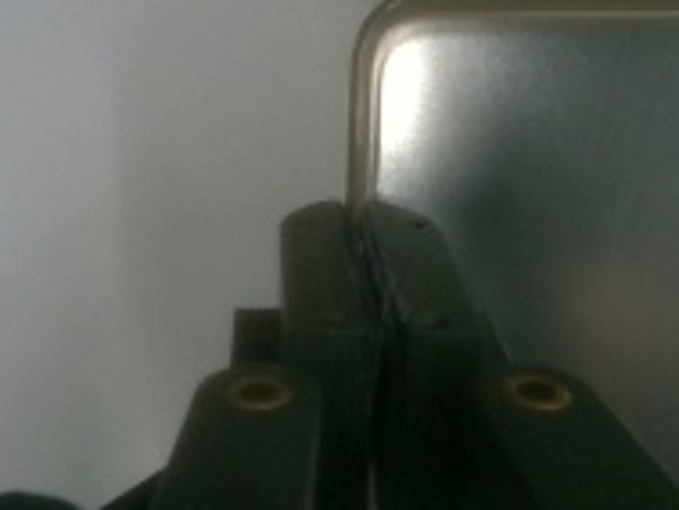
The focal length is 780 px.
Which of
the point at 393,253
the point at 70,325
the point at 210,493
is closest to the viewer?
the point at 210,493

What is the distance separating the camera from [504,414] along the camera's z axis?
68 mm

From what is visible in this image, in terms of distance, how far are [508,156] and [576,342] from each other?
27mm

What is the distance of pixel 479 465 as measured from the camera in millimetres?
70

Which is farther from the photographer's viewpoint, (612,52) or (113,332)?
(113,332)

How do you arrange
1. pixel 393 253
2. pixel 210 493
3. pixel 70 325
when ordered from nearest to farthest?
pixel 210 493
pixel 393 253
pixel 70 325

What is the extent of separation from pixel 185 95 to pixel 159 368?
65 mm

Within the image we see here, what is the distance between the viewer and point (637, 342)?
0.348 ft

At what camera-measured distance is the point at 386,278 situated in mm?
82

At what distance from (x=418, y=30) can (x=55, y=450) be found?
115 millimetres

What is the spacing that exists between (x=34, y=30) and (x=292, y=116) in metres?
0.07

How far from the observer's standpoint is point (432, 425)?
3.01 inches

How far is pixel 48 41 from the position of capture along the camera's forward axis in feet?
0.58

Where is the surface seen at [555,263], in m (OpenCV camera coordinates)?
(0.026, 0.001, 0.100)

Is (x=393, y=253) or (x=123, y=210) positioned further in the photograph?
(x=123, y=210)

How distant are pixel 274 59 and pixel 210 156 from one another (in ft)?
0.10

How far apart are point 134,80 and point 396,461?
133 mm

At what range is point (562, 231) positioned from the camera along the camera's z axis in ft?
0.32

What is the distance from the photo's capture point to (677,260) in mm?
102

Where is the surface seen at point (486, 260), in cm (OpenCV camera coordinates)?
(1.8, 0.1, 9.8)

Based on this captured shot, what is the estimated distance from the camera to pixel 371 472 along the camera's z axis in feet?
0.26

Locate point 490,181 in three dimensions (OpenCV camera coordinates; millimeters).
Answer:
(18, -9, 95)
